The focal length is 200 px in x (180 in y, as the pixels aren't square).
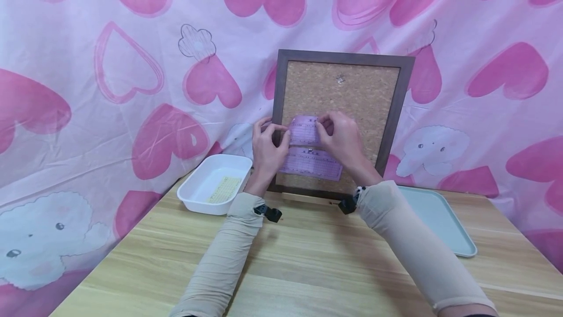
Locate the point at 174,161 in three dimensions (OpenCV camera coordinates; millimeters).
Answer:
(-327, 11, 632)

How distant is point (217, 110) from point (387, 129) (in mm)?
472

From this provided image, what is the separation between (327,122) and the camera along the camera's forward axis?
496 mm

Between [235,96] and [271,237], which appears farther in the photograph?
[235,96]

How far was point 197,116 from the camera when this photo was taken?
61.4cm

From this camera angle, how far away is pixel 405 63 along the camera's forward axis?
0.447m

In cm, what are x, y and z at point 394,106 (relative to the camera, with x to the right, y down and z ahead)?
(26.4, -13.3, 47.6)

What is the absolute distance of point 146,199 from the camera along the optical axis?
0.576m

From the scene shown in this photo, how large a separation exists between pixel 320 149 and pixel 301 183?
11.6cm

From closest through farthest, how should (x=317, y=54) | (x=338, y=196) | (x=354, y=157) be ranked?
(x=354, y=157)
(x=317, y=54)
(x=338, y=196)

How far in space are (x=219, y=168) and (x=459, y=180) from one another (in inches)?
30.91

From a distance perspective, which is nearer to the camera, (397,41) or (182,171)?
(397,41)

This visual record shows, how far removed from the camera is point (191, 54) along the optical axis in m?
0.515

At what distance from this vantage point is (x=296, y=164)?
54.7cm

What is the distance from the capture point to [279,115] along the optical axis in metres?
0.516

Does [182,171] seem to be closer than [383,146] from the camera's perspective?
No

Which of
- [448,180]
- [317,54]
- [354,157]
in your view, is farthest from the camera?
[448,180]

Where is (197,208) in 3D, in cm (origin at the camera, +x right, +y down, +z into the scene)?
(-22.3, 15.0, 55.1)

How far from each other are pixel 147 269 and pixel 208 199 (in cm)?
22.1

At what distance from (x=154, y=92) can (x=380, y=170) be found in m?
0.607

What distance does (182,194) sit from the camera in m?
0.551

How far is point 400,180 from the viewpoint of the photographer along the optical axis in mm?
692

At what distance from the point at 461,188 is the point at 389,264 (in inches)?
17.69
